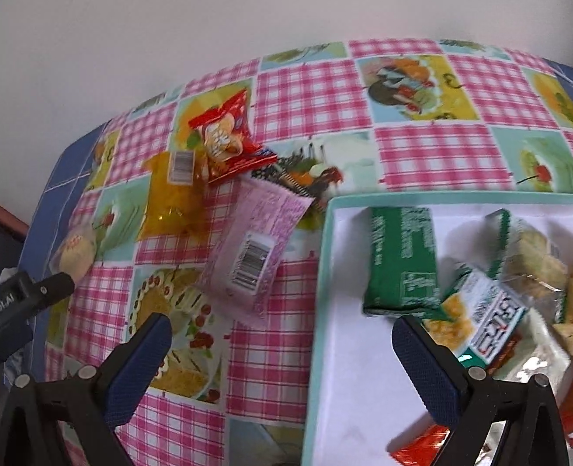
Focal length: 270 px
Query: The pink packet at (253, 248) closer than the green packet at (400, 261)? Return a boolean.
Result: False
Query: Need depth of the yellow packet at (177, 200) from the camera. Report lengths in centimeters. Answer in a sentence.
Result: Looking through the camera, the yellow packet at (177, 200) is about 21.3 cm away.
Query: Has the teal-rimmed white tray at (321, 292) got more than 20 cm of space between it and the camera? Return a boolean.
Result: False
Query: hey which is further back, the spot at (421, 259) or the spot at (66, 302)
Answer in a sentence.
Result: From the camera's viewpoint, the farther of the spot at (421, 259) and the spot at (66, 302) is the spot at (66, 302).
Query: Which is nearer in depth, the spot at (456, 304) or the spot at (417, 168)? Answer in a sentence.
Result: Of the spot at (456, 304) and the spot at (417, 168), the camera is closer to the spot at (456, 304).
